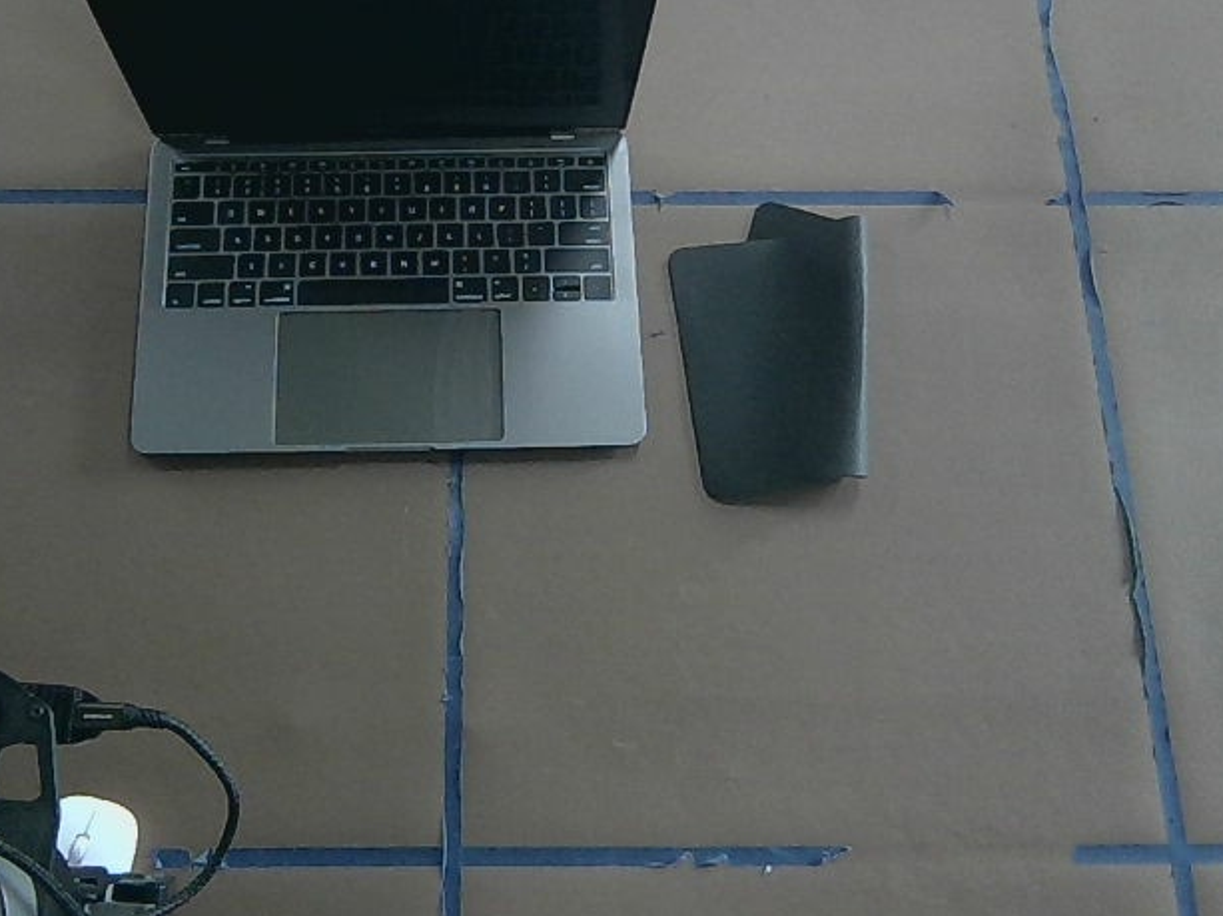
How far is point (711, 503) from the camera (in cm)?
82.8
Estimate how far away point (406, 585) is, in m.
0.806
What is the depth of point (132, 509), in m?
0.823
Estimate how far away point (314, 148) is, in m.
0.898
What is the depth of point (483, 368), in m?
0.851
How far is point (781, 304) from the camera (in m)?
0.864
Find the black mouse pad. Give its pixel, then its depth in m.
(775, 318), 0.862 m
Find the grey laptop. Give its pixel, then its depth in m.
(388, 206), 0.890 m
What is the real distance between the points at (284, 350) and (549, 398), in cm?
16.4
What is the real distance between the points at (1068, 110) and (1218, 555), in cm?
30.3
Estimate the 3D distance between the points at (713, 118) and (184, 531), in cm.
43.1
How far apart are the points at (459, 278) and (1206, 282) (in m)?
0.471
